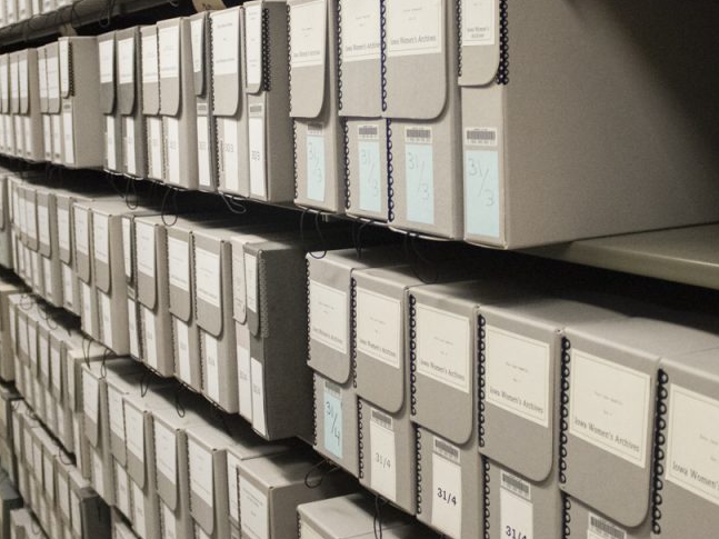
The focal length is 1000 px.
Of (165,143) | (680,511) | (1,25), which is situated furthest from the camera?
(1,25)

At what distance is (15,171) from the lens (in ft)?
11.4

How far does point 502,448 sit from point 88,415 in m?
1.61

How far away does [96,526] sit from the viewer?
250 centimetres

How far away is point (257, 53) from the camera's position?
1.50 metres

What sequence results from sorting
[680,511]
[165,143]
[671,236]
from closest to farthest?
[680,511]
[671,236]
[165,143]

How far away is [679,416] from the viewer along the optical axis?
865 millimetres

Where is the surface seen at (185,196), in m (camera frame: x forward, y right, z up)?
(2.34, -0.41, 0.17)

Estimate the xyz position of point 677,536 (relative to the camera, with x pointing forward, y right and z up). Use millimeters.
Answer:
(876, 274, -229)

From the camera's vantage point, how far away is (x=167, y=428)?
6.46 ft

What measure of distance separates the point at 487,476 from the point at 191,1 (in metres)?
1.39

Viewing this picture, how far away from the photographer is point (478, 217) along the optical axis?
1.06 meters

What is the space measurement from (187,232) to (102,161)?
71 cm

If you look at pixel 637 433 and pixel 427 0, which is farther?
pixel 427 0

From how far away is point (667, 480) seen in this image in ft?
2.90

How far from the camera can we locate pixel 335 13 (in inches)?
51.1

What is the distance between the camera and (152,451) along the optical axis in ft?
6.78

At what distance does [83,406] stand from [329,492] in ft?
3.62

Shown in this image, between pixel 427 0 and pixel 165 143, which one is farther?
pixel 165 143

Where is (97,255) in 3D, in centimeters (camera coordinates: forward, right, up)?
(229, -60, 3)

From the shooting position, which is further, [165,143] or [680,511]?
[165,143]

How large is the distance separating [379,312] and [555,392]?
0.33 meters

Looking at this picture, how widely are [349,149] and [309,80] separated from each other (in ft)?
0.44
